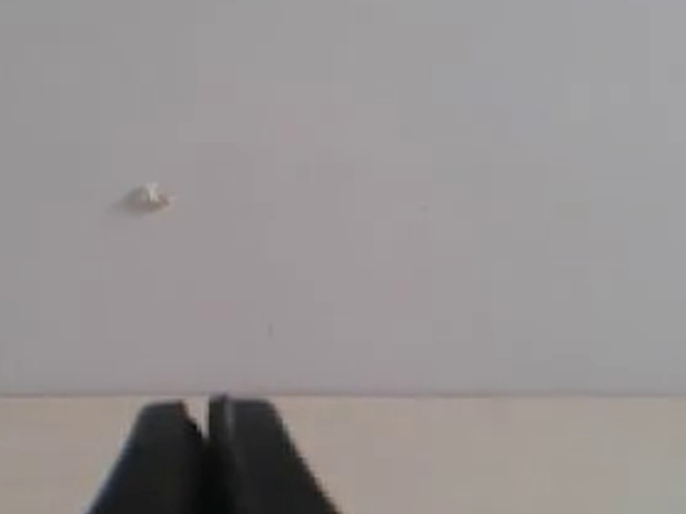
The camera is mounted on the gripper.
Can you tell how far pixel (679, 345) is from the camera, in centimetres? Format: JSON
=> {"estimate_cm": 84}
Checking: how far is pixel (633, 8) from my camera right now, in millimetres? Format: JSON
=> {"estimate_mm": 732}
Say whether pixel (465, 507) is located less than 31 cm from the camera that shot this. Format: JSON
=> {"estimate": false}
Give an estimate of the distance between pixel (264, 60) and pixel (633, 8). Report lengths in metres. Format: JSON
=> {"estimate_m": 0.22}
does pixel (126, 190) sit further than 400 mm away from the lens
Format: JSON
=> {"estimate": true}
